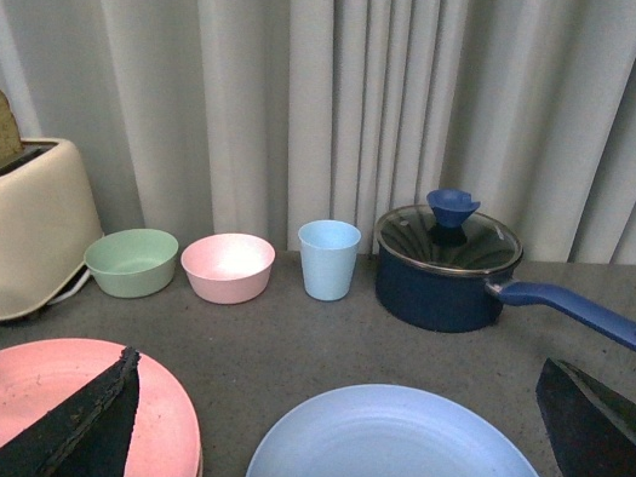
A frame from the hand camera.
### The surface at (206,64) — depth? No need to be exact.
58 cm.

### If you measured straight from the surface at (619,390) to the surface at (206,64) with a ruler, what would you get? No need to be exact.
Just about 58 cm.

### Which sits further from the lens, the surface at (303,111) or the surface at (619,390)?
The surface at (303,111), by depth.

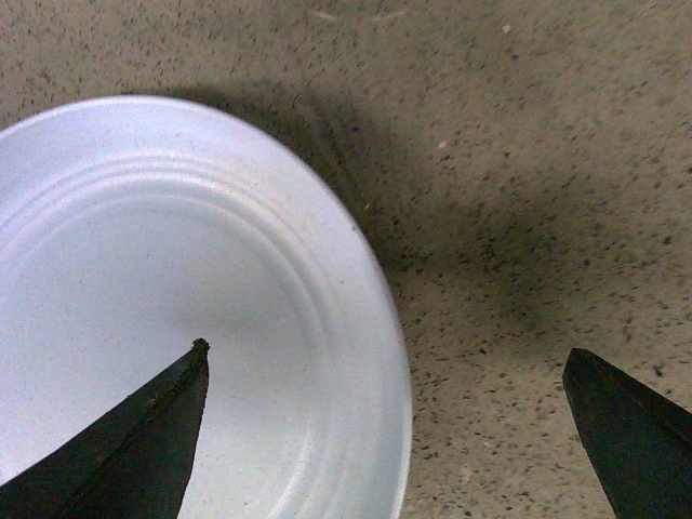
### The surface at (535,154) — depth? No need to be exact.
17 cm.

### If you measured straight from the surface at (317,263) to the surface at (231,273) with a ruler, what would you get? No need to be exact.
Just about 4 cm.

